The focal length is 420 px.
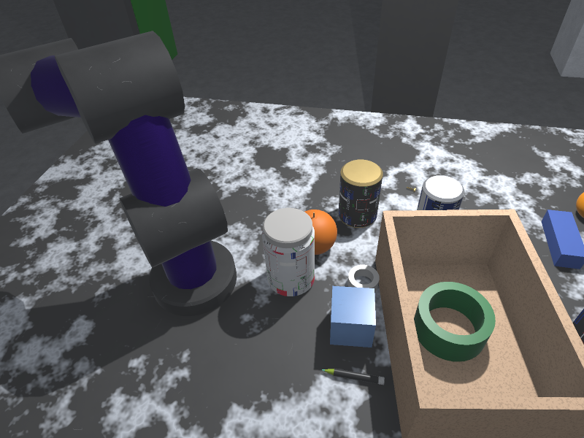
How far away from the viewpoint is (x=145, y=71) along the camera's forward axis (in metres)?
0.49

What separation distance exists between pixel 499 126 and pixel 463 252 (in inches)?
18.67

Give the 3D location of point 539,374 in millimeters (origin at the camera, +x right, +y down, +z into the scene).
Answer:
(327, 204, 558)

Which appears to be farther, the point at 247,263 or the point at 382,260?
the point at 247,263

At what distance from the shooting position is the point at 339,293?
2.033ft

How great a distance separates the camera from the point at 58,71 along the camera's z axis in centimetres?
53.5

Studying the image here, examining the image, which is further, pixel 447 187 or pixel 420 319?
pixel 447 187

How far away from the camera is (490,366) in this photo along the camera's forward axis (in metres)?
0.59

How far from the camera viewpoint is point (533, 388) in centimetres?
56.9

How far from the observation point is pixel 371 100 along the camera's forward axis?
104.77 inches

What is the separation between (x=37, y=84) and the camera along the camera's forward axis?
0.56 m

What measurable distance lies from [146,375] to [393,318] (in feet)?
1.18

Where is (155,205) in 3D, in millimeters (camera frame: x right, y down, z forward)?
(-180, -18, 559)

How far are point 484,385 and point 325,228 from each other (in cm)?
32.2

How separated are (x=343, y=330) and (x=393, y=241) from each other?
0.476 ft

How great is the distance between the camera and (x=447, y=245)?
0.69 meters

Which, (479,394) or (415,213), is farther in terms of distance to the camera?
(415,213)

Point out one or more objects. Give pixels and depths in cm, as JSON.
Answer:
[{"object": "can", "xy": [359, 193], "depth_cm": 73.3}, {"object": "pen", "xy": [356, 376], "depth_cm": 58.4}]
